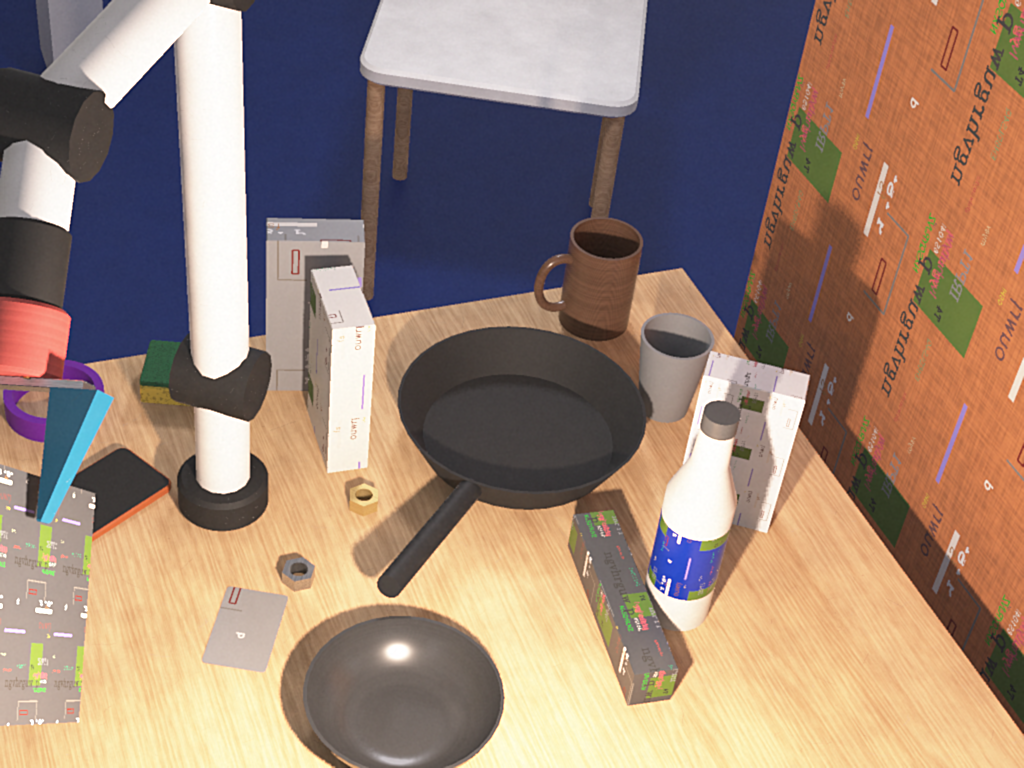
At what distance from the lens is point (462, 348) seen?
1.65 meters

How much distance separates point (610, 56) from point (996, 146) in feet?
4.16

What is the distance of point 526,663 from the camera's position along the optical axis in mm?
1394

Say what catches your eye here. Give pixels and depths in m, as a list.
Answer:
- pan (512, 426): 1.612 m
- mug (595, 279): 1.680 m

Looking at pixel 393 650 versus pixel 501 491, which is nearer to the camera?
pixel 393 650

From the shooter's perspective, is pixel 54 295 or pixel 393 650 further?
pixel 393 650

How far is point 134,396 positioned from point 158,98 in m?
1.80

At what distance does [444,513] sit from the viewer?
144.1cm

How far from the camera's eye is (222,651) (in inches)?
53.95

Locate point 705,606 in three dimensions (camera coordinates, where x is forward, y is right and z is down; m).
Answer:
(1.431, 0.168, 0.194)

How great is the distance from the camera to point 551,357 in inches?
65.58

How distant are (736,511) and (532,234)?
1.57 meters

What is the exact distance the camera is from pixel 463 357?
165.1 cm

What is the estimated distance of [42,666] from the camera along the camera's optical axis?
106.1 centimetres

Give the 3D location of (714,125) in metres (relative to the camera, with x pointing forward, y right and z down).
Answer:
(3.402, 0.419, -0.535)

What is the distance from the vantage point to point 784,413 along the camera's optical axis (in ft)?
4.75

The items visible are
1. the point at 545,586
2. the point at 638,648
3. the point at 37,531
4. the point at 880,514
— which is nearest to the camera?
the point at 37,531

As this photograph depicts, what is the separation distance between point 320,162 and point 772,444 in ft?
6.07
